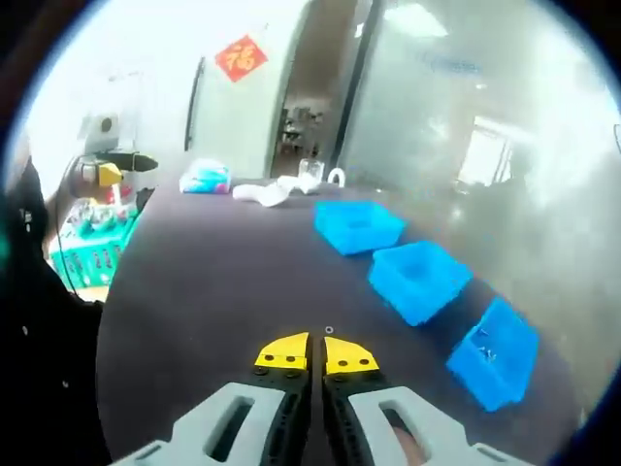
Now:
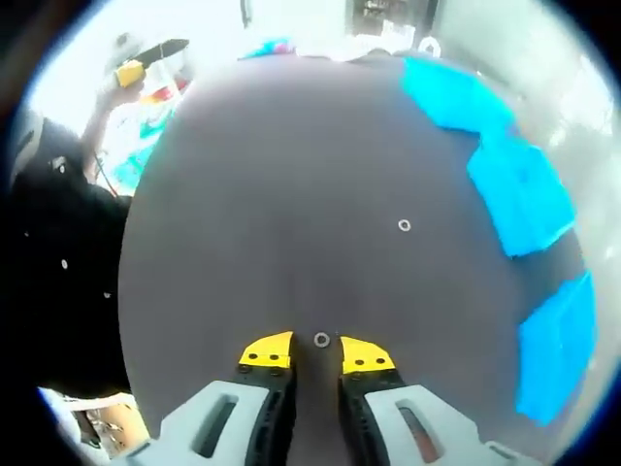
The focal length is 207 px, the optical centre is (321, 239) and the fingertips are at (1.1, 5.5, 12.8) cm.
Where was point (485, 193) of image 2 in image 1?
[383, 291]
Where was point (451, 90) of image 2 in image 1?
[351, 224]
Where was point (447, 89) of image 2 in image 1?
[348, 224]
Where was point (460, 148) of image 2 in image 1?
[361, 266]
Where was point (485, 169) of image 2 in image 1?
[380, 274]
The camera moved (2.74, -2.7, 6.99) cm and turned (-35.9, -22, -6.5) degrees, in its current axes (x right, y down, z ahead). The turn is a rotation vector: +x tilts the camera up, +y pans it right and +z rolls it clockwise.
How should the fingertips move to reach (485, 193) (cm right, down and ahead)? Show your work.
Same point in image 1: (383, 291)
Lens distortion: too large to triangulate
Depth: about 15.2 cm
Right of the camera: about 16.2 cm
Down from the camera: about -4.5 cm
From the fingertips = (right, down, depth) - fingertips = (16.2, -4.5, 15.2) - (1.1, 5.5, 12.8) = (15.1, -10.0, 2.4) cm
Between the fingers? no
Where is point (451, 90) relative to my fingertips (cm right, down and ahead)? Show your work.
Same point in image 1: (351, 224)
Lens distortion: too large to triangulate
Depth: about 15.5 cm
Right of the camera: about 15.0 cm
Down from the camera: about -17.2 cm
From the fingertips = (right, down, depth) - fingertips = (15.0, -17.2, 15.5) - (1.1, 5.5, 12.8) = (13.9, -22.7, 2.7) cm
Between the fingers? no
